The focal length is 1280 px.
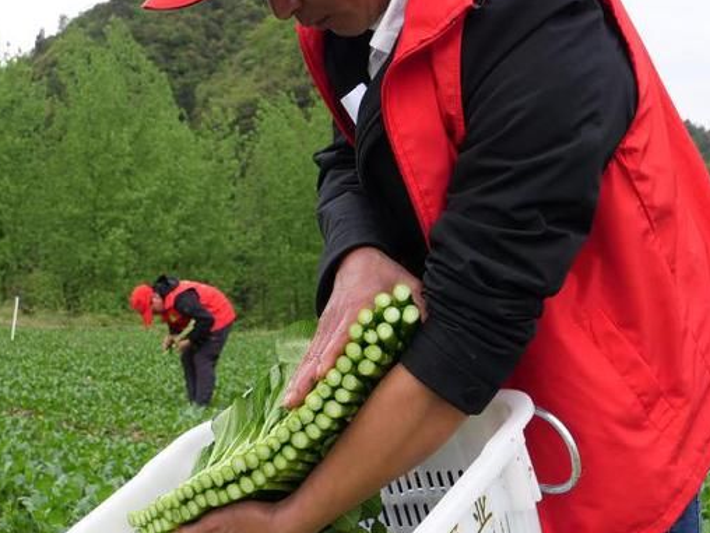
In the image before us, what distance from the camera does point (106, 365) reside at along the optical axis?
896 inches

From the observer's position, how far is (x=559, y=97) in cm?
172

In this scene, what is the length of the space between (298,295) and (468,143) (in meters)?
50.4

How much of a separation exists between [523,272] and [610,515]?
19.2 inches

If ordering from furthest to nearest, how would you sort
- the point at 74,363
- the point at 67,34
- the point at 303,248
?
the point at 67,34, the point at 303,248, the point at 74,363

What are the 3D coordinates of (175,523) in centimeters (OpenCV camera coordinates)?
(-26, 38, 187)

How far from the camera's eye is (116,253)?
154 feet

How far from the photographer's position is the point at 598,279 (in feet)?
6.24

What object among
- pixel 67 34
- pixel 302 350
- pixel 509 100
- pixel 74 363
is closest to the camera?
pixel 509 100

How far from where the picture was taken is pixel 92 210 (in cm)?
4812

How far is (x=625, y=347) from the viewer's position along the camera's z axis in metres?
1.92

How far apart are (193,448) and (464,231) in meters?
0.80

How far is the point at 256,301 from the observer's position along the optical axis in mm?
53591

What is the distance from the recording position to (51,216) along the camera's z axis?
157 ft

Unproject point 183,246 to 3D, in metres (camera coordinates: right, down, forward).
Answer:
(-6.56, -0.75, 49.38)

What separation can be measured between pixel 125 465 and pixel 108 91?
42773 mm

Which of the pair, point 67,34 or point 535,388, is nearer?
point 535,388

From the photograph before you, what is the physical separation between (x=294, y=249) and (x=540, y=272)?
5047 centimetres

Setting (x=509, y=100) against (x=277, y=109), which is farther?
(x=277, y=109)

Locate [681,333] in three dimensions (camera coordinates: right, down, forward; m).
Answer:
(0.50, 0.10, 1.93)

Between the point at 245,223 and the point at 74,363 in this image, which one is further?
the point at 245,223

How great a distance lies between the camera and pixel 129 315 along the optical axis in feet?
152

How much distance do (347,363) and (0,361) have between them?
73.3 feet
